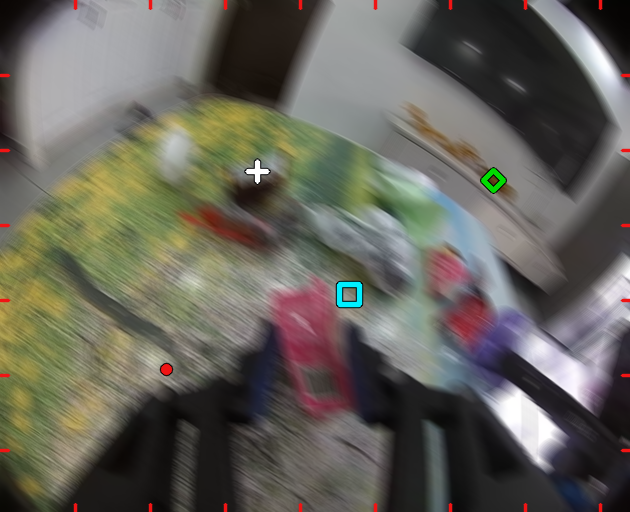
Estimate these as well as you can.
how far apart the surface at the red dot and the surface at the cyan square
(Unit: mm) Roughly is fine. 132 mm.
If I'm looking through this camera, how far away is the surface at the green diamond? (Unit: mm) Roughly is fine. 1071 mm.
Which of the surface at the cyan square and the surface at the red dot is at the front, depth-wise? The surface at the red dot.
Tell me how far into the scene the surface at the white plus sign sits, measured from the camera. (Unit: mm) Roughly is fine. 169 mm.
